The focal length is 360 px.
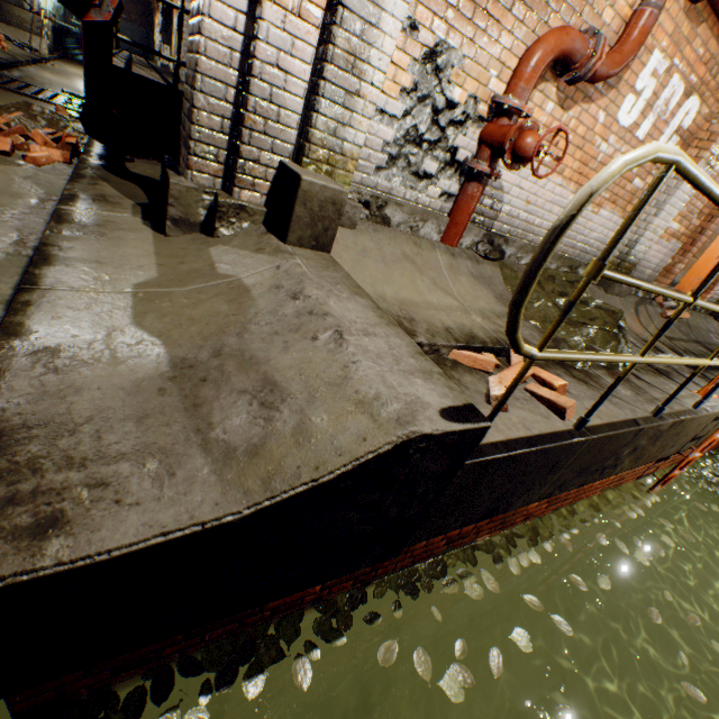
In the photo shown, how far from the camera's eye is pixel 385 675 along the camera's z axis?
176 inches

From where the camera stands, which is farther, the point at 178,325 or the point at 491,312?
the point at 491,312

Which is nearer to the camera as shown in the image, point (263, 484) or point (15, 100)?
point (263, 484)

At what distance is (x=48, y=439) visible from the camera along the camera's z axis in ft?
3.70

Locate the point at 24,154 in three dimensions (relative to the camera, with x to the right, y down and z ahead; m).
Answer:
(-3.32, -2.03, 3.56)

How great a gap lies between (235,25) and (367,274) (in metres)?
1.70

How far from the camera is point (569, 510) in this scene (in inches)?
138

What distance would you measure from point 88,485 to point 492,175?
3561 mm

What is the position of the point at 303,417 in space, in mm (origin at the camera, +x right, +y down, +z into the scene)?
(-207, 216, 1340)

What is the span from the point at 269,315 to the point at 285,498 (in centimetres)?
100

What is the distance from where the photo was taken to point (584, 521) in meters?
3.45

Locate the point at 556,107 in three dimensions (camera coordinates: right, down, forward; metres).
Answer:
(1.87, -2.39, 3.41)

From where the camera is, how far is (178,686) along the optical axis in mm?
1931

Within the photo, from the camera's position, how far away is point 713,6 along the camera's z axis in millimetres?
3367

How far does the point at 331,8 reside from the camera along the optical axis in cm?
221

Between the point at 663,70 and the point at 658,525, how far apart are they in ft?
34.3

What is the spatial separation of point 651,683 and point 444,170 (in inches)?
366

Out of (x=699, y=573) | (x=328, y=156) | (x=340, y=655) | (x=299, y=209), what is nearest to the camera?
(x=299, y=209)

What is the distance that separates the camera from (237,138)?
8.18 feet

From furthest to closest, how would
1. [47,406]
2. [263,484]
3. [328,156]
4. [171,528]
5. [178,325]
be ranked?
[328,156] > [178,325] > [47,406] > [263,484] > [171,528]

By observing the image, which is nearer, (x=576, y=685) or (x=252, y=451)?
(x=252, y=451)

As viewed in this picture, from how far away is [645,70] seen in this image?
3.60 m

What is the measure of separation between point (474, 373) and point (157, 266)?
2144 mm
